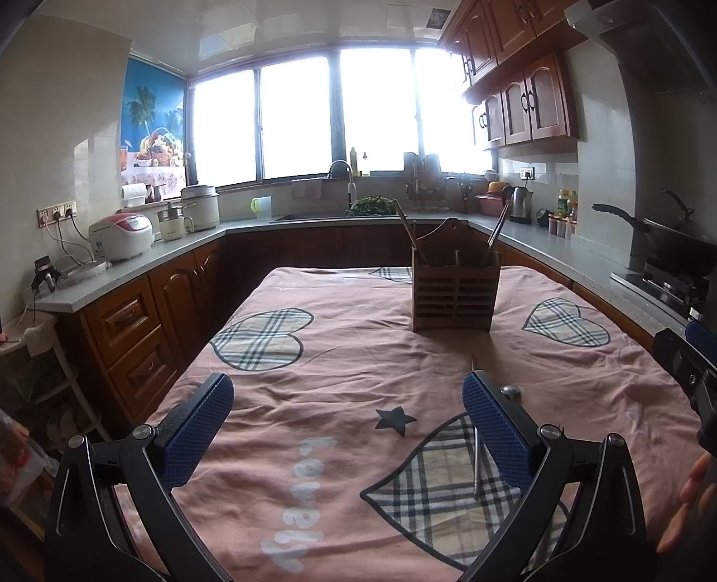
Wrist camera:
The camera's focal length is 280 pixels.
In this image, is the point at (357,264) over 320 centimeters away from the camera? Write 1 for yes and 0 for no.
0
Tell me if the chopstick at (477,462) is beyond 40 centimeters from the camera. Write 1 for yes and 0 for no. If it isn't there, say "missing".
0
